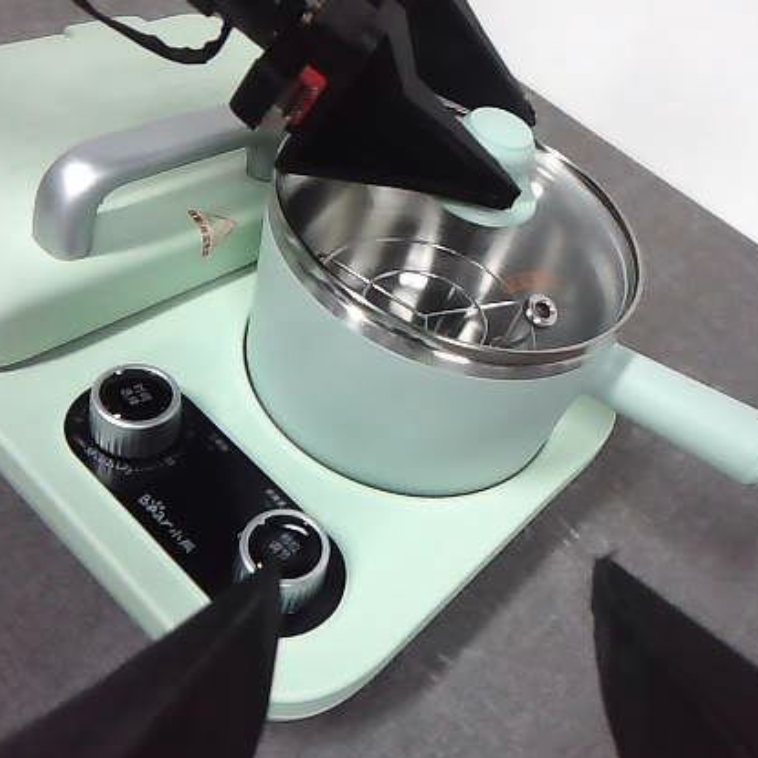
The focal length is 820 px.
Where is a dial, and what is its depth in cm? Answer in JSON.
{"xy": [134, 408], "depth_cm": 31.6}
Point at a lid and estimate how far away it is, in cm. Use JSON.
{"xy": [490, 298], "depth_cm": 34.8}
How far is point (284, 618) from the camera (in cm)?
29.8
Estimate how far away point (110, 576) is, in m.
0.30
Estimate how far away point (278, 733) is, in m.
0.33
